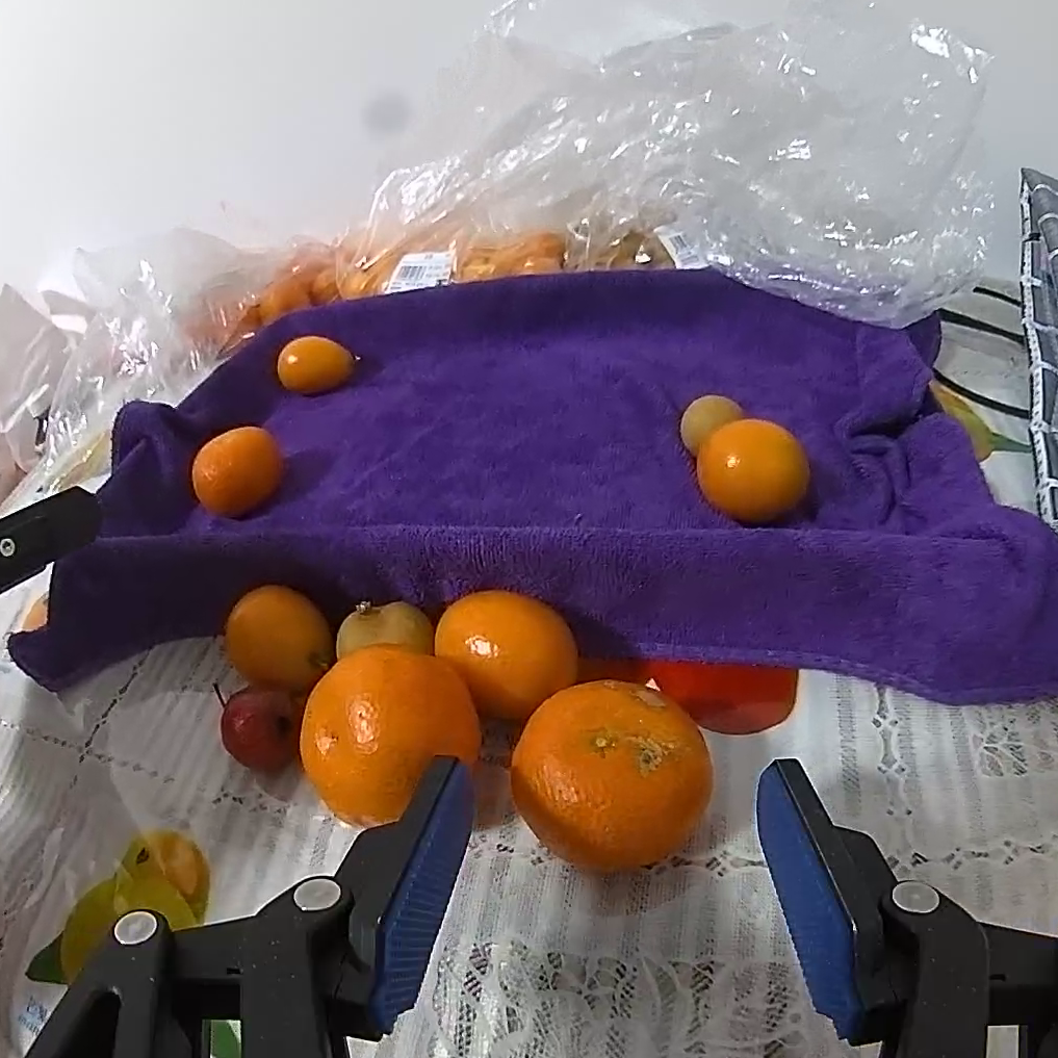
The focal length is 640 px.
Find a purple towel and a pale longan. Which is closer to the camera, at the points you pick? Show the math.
Purple towel: pixel (550, 442), depth: about 24.3 cm
Pale longan: pixel (712, 423), depth: about 20.5 cm
Depths: 20.5 < 24.3
Closer to the camera: pale longan
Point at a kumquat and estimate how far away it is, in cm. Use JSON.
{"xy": [313, 364], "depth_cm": 29.0}
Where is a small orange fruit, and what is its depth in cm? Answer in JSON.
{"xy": [753, 470], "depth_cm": 18.4}
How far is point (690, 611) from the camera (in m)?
0.16
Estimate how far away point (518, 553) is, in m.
0.16
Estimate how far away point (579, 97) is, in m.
0.33
